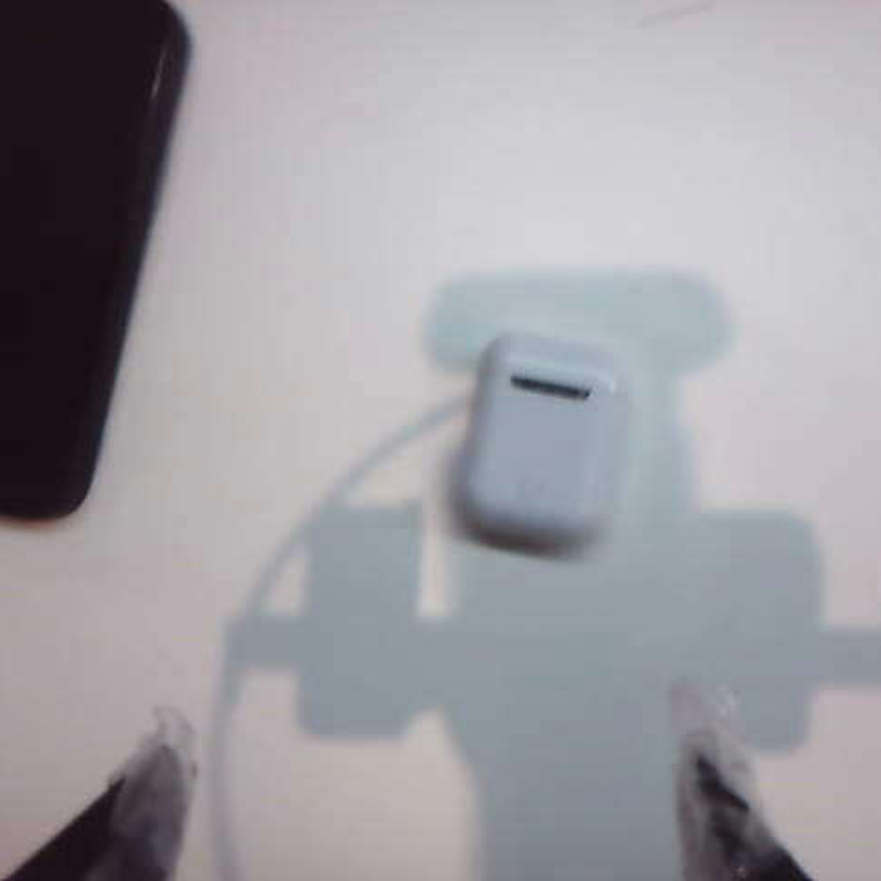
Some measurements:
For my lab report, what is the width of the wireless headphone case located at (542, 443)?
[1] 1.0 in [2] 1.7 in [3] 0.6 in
[2]
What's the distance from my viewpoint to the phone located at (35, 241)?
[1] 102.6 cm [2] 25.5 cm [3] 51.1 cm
[2]
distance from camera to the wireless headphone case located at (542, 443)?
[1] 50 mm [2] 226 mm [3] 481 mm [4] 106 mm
[2]
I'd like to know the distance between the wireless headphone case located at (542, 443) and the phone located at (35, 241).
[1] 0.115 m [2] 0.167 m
[2]
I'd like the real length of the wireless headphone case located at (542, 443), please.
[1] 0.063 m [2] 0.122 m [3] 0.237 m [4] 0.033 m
[1]
